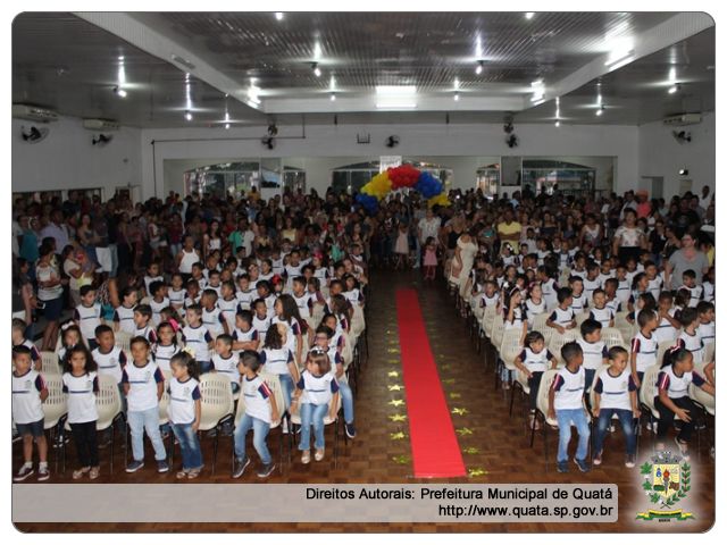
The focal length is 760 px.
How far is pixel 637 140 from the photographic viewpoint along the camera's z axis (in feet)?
67.6

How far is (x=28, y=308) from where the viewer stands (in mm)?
7891

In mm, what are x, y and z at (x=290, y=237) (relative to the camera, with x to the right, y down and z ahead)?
(-1241, -587, 12906)

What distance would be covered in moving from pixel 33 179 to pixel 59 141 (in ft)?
5.08

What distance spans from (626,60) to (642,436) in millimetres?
5102

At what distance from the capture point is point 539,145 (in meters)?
20.6

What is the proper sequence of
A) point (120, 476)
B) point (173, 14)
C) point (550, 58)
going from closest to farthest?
point (120, 476), point (173, 14), point (550, 58)

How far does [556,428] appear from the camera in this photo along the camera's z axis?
7.03 metres

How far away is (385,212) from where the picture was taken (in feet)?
55.3

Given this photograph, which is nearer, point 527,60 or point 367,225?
point 527,60

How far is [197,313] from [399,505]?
2859 mm

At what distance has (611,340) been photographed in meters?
7.43

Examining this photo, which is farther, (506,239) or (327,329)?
(506,239)

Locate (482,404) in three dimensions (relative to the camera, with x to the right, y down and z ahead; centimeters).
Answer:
(120, 133, 768)

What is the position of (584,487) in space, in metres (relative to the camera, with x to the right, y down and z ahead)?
(1.67, 1.62, 5.74)

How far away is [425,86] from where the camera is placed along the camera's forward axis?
46.9 feet

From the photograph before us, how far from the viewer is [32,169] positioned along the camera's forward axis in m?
14.0

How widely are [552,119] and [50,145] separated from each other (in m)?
11.6

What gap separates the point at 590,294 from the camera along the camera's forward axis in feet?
30.2

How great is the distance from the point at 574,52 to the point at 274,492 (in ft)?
24.4

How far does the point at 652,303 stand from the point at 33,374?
233 inches

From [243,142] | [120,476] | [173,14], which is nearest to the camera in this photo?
[120,476]

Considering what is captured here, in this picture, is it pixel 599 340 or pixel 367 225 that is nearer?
pixel 599 340
